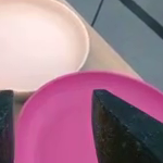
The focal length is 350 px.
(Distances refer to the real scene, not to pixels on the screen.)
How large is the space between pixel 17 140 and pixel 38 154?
24 mm

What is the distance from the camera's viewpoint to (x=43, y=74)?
0.46m

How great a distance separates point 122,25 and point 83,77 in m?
1.62

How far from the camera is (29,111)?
1.218ft

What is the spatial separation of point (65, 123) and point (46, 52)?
0.446 ft

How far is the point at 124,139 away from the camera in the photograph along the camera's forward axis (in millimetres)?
85

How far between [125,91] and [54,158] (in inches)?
4.66

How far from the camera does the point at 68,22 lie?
0.50 meters

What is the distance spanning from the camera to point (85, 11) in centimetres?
205.4

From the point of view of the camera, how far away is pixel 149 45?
1.91m

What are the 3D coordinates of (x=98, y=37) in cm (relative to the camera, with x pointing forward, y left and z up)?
(51.7, -2.3, 6.4)

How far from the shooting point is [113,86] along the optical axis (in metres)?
0.42

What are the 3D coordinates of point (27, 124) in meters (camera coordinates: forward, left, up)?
(0.364, 0.056, -0.043)

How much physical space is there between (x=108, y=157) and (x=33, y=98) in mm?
287

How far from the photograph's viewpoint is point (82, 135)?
0.38m

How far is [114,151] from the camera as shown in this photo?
9.2cm

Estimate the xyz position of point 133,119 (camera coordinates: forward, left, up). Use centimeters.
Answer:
(8.9, -1.2, -0.9)
